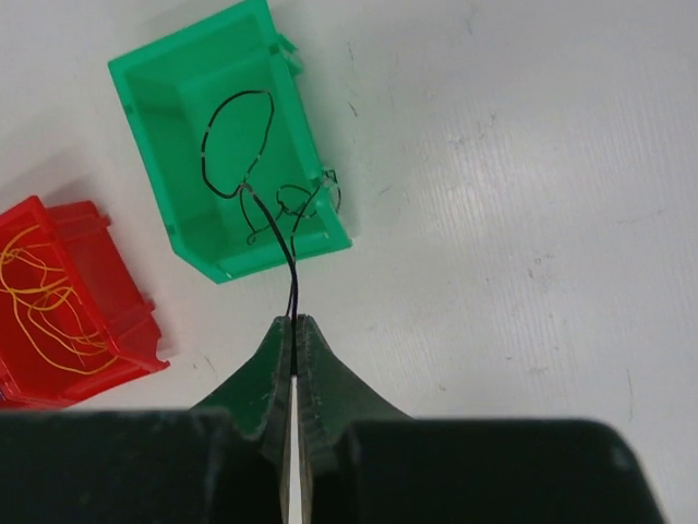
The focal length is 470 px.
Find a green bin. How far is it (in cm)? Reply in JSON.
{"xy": [152, 120], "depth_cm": 34.3}
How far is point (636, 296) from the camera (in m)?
0.360
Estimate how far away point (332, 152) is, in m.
0.383
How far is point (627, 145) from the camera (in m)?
0.339
